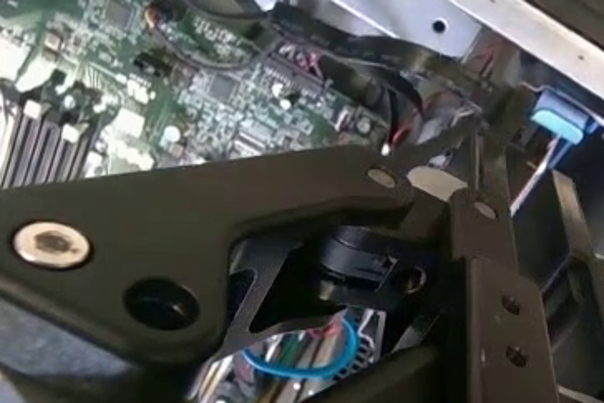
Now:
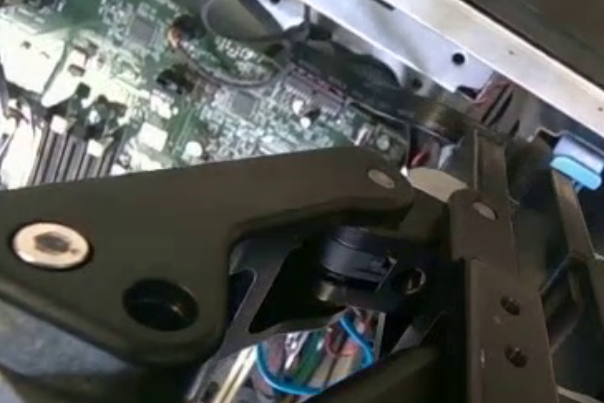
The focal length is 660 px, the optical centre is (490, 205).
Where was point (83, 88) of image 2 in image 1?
[58, 74]
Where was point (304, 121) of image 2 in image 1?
[284, 104]
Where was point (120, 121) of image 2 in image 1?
[96, 108]
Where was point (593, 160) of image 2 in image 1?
[575, 115]
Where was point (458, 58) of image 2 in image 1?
[439, 26]
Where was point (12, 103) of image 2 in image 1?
out of view
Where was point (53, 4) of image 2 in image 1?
out of view
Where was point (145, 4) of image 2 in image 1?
out of view
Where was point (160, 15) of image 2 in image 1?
out of view
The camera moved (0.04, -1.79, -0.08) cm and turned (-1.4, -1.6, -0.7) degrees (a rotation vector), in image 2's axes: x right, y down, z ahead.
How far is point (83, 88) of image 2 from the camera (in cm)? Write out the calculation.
In image 1: (58, 74)
Lens distortion: too large to triangulate
Depth ≈ 34.5 cm
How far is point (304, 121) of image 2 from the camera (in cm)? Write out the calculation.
In image 1: (284, 104)
Lens distortion: small
Corrected for the turn = (284, 104) rotated by (1.4, 1.6, 0.7) degrees = (305, 86)
Disparity in y = 86 − 121 = -35 px
Pixels from centre = 86 − 205 = -119 px
Depth = (focal length × move down − pixels from centre × move ahead) ÷ disparity = (660 × (-1.79) − (-119) × (-0.08)) ÷ (-35) = (-1181.4 − 9.52) ÷ (-35) = -1190.92 ÷ (-35) = 34.0 cm
